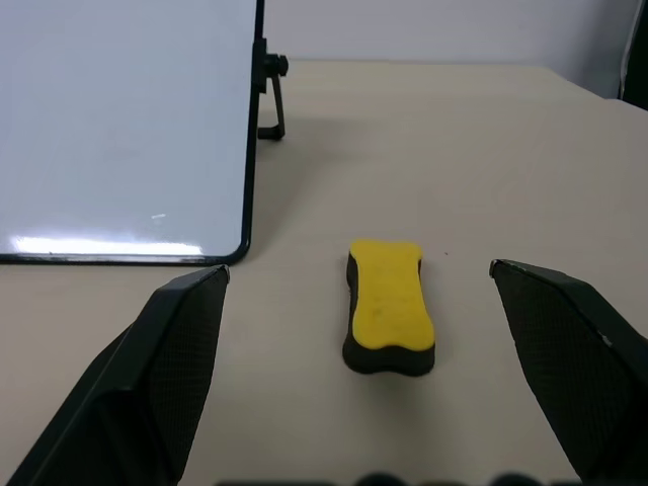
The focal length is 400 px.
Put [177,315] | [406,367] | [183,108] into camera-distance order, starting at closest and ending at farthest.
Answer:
[177,315], [406,367], [183,108]

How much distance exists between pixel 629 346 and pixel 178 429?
0.077m

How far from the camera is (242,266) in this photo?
22.9cm

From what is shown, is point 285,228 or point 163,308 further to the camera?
point 285,228

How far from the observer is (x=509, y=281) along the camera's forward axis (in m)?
0.097

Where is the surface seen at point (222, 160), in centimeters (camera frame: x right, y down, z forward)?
(-5.7, -4.9, 23.6)

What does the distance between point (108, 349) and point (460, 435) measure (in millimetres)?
134

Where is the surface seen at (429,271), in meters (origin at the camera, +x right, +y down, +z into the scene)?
(0.063, 0.017, 0.228)

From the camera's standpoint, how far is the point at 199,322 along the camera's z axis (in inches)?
3.26

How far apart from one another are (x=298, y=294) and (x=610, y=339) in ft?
0.533

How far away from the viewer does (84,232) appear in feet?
0.736

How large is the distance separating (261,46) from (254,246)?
12.6cm

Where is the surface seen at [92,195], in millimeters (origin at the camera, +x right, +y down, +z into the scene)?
(-130, -27, 228)

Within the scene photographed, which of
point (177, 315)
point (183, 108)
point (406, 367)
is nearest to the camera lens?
point (177, 315)

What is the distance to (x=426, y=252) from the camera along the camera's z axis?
0.792 ft

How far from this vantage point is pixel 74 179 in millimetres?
229

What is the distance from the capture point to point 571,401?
0.235 ft

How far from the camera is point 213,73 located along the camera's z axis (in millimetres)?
245

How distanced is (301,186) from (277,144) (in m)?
0.073

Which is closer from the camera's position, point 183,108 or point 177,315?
point 177,315

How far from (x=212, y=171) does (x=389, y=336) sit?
0.139 metres

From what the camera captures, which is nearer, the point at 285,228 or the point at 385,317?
the point at 385,317

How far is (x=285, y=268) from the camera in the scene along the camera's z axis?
0.755 feet
